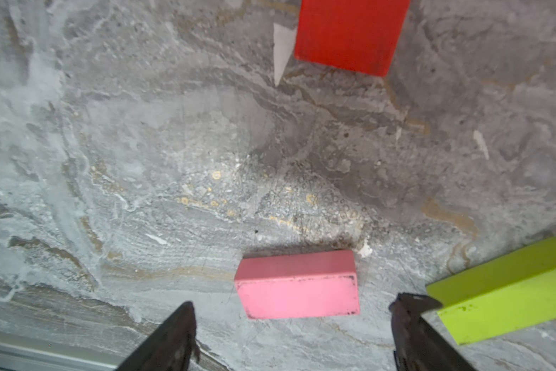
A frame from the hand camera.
To center the gripper on the red block seen at (355, 3), go left or right? Format: JSON
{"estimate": "right"}
To center the gripper on the lime green brick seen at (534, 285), go left or right? Format: JSON
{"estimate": "right"}
Tell me the along-axis distance from the gripper's tips to the light pink block seen at (301, 285). Measure in cm. Format: JSON
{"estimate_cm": 1.7}
What's the end-effector-frame vertical offset between the gripper's line and the lime green brick (cm)? Format: JSON Positive means up.
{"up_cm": 0.6}
Is it an upward or downward move in the gripper's image to point at the red block seen at (355, 3)? Format: JSON
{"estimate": "up"}
